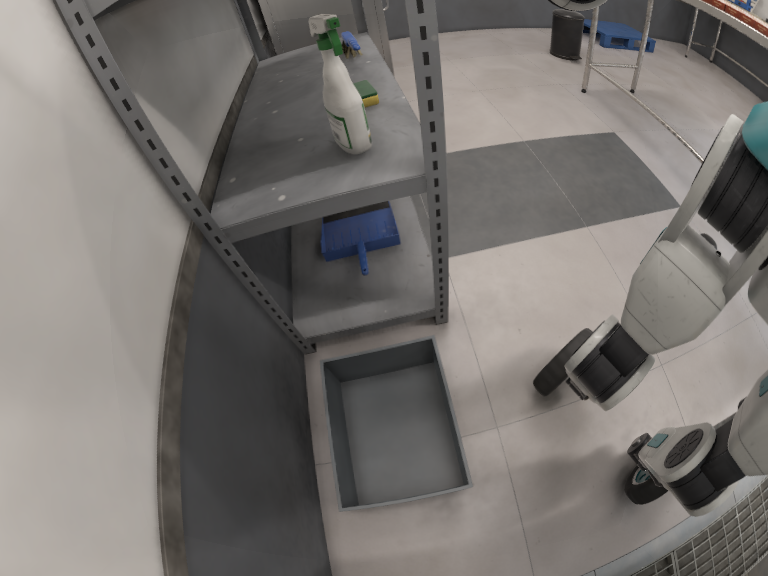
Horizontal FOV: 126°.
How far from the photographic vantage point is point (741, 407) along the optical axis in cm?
29.3

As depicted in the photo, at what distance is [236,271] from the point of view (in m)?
0.678

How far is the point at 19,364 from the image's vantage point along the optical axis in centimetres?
17.6

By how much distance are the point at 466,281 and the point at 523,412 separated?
45.0 cm

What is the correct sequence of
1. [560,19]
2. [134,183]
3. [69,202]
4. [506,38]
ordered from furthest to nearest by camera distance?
[506,38], [560,19], [134,183], [69,202]

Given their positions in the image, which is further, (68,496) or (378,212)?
(378,212)

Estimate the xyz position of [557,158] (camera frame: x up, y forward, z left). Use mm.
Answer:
(584, 1369, -783)

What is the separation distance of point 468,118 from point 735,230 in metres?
1.604

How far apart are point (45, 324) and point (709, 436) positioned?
82.8 centimetres

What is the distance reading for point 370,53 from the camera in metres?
0.952

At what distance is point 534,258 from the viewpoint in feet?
3.632

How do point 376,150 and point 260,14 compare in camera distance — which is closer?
point 376,150

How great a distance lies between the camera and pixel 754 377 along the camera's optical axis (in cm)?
69.5

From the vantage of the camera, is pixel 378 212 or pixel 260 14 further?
pixel 260 14

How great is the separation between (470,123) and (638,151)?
897 millimetres

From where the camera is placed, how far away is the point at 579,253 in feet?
3.570

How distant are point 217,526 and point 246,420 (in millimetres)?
223

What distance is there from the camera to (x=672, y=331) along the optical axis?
0.326 m

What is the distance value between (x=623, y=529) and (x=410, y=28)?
1.161 metres

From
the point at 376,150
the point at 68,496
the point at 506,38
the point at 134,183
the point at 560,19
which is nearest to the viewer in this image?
the point at 68,496

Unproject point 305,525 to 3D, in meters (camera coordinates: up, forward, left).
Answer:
(-0.545, 0.660, 0.180)

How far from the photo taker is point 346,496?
0.703 m

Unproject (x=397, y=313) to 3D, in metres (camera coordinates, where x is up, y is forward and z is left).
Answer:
(-0.070, 0.963, -0.037)
